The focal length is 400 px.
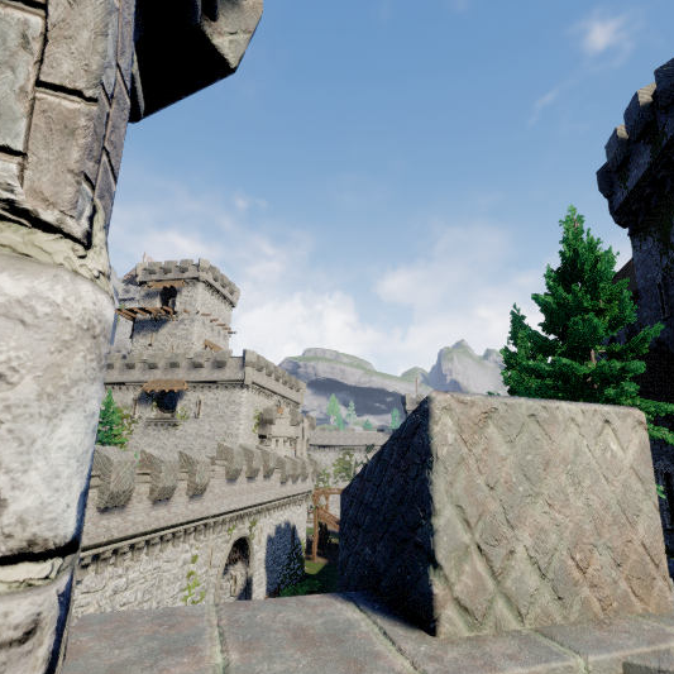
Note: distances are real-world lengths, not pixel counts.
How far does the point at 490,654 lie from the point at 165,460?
19523mm

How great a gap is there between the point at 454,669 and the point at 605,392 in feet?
44.1

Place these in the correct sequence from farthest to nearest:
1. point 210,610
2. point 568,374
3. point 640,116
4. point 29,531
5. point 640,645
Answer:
point 640,116 > point 568,374 > point 210,610 > point 640,645 > point 29,531

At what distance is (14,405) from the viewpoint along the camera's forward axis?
806mm

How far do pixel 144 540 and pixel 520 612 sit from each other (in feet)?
66.2

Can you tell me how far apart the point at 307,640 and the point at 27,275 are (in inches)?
59.5

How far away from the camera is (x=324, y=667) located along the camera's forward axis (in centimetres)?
127

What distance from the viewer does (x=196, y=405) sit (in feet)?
155

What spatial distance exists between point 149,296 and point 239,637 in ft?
212

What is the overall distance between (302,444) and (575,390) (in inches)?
1768

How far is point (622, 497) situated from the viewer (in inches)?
76.2

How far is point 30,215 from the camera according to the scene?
2.99 ft

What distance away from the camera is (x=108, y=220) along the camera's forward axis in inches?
47.4

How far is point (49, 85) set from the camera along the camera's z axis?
97 cm

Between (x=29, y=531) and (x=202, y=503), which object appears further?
(x=202, y=503)

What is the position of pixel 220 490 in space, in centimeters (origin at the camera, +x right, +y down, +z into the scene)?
(-701, 934, 2401)

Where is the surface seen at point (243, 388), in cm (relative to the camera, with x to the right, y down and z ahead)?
(-1077, 620, 4664)

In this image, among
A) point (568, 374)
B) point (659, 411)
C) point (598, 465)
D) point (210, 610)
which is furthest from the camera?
point (568, 374)

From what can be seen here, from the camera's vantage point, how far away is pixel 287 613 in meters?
1.72

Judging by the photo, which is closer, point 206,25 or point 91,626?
point 91,626

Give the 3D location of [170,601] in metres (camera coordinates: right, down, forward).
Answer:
(-8.36, 13.32, 19.62)

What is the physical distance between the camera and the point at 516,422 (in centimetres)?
186

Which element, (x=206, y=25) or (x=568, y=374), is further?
(x=568, y=374)
